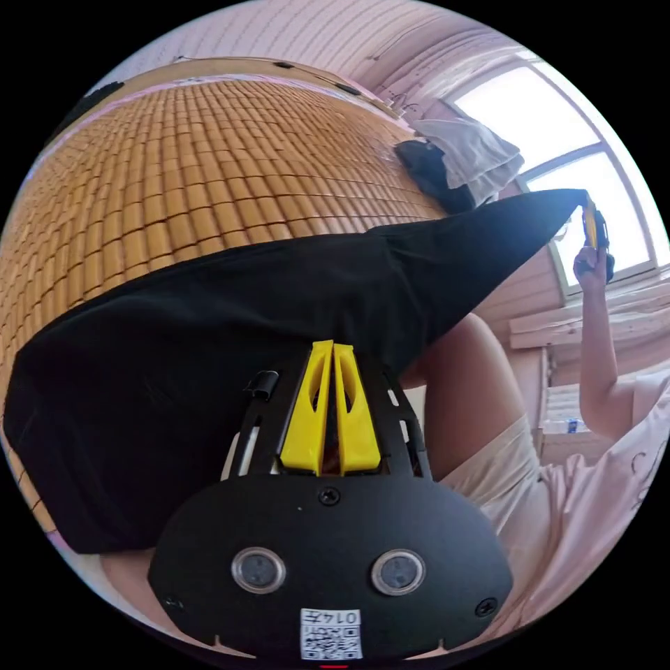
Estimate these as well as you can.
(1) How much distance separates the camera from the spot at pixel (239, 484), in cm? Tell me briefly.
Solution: The spot at pixel (239, 484) is at a depth of 4.5 centimeters.
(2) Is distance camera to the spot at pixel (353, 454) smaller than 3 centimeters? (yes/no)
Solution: No.
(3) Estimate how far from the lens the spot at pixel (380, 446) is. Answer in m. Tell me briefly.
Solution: Seen from the camera, the spot at pixel (380, 446) lies at a depth of 0.063 meters.
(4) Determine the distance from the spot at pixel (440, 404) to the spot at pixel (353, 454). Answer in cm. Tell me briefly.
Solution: distance from the spot at pixel (440, 404) to the spot at pixel (353, 454) is roughly 32.0 centimeters
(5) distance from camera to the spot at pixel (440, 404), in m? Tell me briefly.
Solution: Along the camera's viewing axis, the spot at pixel (440, 404) is 0.310 meters out.
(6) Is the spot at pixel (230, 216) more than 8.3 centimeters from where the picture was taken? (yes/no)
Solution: Yes.
